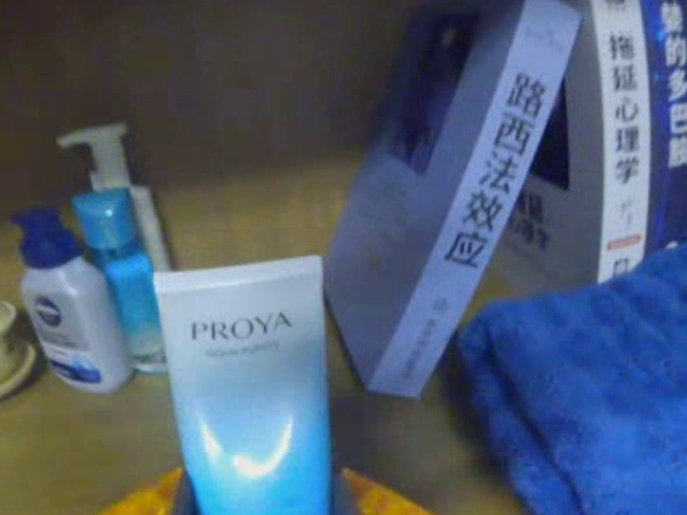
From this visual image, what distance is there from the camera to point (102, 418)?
1.026 feet

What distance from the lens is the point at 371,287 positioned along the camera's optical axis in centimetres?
34.1

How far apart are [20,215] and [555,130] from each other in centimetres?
31.6

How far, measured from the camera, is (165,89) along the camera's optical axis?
14.41 inches

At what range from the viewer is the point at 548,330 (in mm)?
241

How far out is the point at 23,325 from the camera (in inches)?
15.67

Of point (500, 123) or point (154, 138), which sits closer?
point (500, 123)

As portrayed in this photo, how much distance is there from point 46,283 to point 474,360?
0.800 feet

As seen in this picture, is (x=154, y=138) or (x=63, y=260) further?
(x=154, y=138)

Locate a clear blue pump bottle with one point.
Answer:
[116,262]

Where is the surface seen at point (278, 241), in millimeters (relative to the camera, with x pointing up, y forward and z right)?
(14, 427, -48)

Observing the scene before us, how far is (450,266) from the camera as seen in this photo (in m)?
0.284

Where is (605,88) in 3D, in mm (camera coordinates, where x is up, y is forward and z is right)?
(95, 251, 132)

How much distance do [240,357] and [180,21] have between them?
325 millimetres

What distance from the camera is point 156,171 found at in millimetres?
387

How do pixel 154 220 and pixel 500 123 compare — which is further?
pixel 154 220

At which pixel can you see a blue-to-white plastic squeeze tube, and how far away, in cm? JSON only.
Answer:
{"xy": [252, 453], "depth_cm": 11.7}

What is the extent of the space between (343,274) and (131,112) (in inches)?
7.74

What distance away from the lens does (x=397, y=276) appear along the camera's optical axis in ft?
1.020
